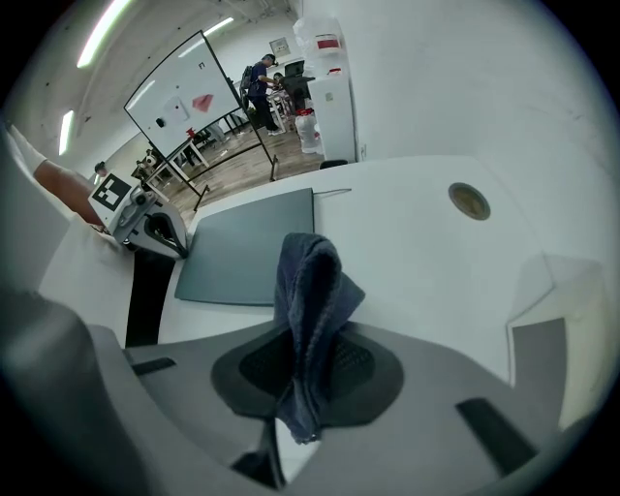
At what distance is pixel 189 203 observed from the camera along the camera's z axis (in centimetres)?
185.9

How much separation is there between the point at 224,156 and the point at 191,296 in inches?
125.53

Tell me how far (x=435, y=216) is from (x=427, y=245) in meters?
0.04

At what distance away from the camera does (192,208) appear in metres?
1.75

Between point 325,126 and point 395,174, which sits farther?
point 325,126

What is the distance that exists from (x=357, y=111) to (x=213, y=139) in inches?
152.27

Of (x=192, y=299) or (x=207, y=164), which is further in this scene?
(x=207, y=164)

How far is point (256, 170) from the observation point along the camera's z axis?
174.8cm

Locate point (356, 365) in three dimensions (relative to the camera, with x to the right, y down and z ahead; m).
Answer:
(0.024, 0.064, 0.063)

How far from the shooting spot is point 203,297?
14.9 cm

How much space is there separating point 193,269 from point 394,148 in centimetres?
75.3

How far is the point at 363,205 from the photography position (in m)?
0.17

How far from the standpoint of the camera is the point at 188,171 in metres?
2.52

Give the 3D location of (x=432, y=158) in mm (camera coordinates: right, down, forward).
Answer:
(204, -145, 180)

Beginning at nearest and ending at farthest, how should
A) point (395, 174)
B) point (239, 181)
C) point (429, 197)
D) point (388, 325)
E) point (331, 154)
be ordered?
point (388, 325) < point (429, 197) < point (395, 174) < point (331, 154) < point (239, 181)

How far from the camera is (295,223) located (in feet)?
0.55

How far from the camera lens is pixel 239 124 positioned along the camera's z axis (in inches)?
112.12
